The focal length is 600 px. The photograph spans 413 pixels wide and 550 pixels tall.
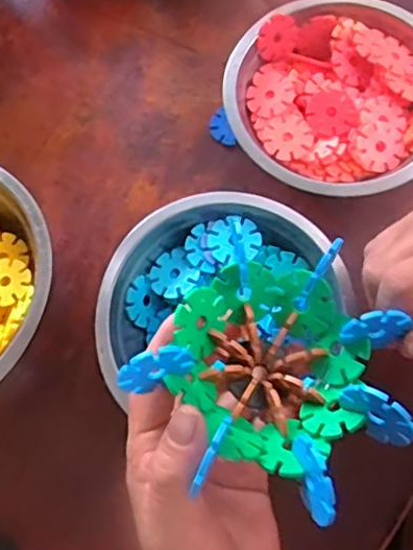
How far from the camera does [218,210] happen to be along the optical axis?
1.209 feet

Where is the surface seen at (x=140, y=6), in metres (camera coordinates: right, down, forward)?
(-0.052, -0.212, 0.449)

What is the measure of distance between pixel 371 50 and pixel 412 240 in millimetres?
163

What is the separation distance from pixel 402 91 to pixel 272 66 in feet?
0.286

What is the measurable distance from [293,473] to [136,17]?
354 mm

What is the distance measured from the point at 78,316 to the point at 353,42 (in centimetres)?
25.6

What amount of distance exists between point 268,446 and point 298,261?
0.134 metres

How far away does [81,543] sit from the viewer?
0.371 m

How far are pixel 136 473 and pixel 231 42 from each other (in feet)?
1.022

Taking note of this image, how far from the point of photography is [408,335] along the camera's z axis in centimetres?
27.2

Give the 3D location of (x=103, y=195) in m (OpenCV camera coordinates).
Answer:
(-0.072, -0.056, 0.412)

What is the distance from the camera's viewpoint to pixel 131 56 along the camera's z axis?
0.439 meters

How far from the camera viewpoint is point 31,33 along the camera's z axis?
0.449m

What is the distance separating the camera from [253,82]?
1.291 ft

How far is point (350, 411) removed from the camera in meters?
0.263

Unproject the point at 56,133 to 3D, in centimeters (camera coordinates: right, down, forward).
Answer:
(-10.9, -10.4, 42.6)

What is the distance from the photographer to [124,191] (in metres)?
0.412

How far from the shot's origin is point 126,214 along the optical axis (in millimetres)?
407
